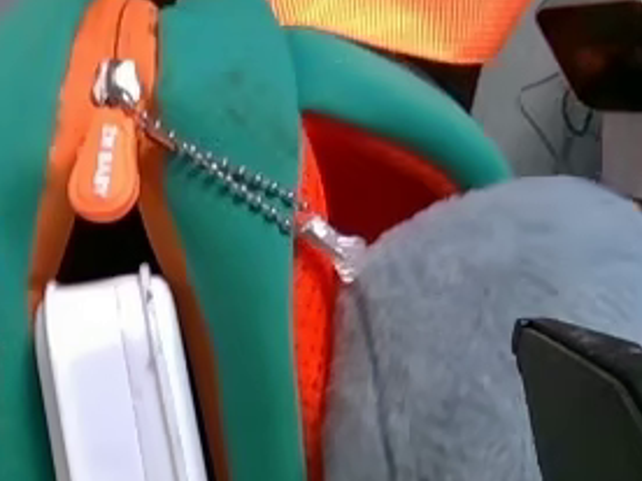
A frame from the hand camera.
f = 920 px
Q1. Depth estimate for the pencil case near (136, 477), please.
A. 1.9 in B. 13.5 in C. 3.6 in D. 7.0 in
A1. D

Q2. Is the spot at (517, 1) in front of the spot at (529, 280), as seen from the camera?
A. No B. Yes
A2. A

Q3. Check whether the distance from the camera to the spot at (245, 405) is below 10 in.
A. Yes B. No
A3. A

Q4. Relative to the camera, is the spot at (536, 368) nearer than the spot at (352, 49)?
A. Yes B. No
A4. A

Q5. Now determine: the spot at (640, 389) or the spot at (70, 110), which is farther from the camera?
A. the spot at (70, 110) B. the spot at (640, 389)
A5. A

